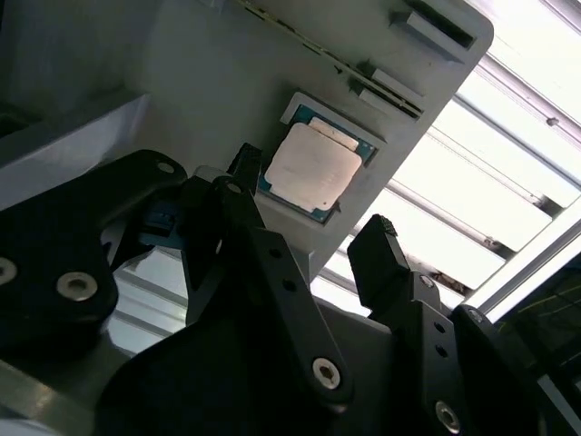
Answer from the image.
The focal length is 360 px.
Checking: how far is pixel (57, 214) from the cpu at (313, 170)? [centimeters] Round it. 14 centimeters.
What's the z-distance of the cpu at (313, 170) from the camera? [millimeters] 195 millimeters.
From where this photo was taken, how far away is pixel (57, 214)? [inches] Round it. 3 inches.
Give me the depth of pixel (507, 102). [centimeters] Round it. 20 centimeters.
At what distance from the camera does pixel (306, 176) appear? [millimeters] 197 millimeters.
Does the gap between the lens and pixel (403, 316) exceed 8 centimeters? Yep.
